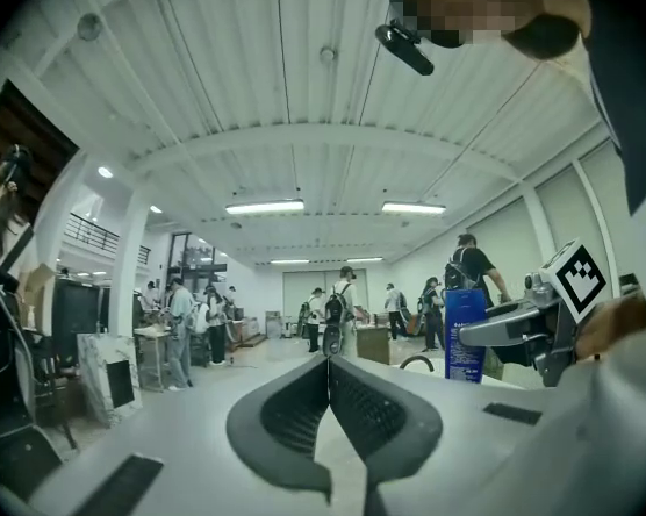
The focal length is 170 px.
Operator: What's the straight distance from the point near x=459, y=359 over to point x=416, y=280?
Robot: 6.10 meters
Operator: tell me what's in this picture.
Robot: a fisheye view from a gripper shows its dark jaws over a pale surface, with people wearing backpacks standing around a big white hall.
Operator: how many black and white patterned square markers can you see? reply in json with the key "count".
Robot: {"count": 1}
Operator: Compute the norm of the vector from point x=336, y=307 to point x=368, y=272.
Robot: 3.33 meters
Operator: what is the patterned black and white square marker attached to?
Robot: it's on the grey gripper device at the right.
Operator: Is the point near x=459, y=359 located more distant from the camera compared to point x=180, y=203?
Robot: nope
